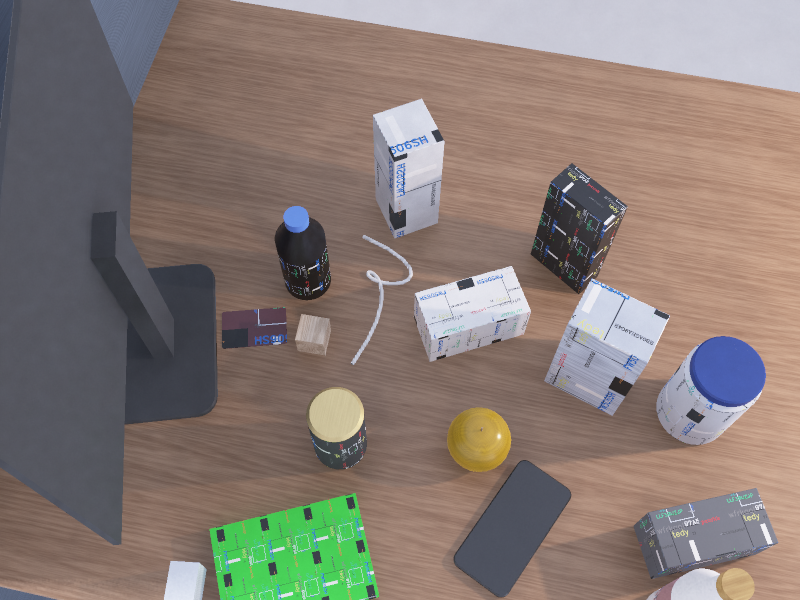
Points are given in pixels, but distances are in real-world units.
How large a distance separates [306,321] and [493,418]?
27.4 centimetres

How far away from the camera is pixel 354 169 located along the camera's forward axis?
51.25 inches

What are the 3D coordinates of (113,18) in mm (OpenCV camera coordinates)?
(-397, -390, 1232)

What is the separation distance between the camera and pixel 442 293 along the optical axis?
113.0 centimetres

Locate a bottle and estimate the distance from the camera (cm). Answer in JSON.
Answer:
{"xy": [303, 254], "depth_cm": 110.1}

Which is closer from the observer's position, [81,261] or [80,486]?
[80,486]

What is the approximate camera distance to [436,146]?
3.580ft

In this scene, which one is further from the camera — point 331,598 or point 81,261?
point 331,598

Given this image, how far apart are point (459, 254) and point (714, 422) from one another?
1.330 feet

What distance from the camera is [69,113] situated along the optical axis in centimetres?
89.6

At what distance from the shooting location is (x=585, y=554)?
3.473 feet

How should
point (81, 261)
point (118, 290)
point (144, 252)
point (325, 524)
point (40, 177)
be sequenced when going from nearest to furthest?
point (40, 177) → point (81, 261) → point (118, 290) → point (325, 524) → point (144, 252)

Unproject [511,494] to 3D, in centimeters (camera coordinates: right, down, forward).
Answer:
(13.6, 23.7, 108.2)

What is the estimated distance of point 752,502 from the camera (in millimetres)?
1014

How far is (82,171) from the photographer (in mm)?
921

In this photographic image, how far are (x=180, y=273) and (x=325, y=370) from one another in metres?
0.24

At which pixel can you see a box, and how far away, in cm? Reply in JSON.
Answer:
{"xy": [605, 346], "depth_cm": 99.4}

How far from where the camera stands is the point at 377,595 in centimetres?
103.6

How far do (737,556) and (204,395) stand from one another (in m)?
0.67
